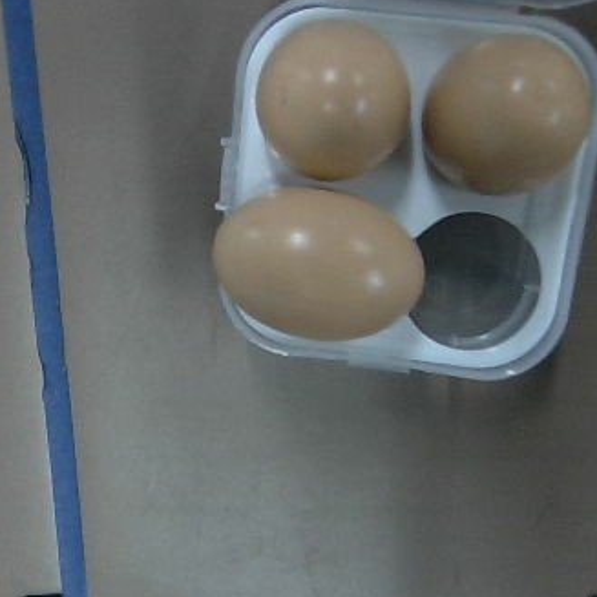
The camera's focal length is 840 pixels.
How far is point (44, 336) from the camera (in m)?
0.30
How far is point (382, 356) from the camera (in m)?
0.26
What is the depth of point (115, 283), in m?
0.29
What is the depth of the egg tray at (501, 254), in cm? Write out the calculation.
True span ≈ 10.5 cm
Opposite edges: (226, 161), (586, 209)
Span in pixels = sqrt((586 - 226)^2 + (209 - 161)^2) = 363 px
Depth = focal length * true span / span in pixels = 840 * 10.5 / 363 = 24.3 cm
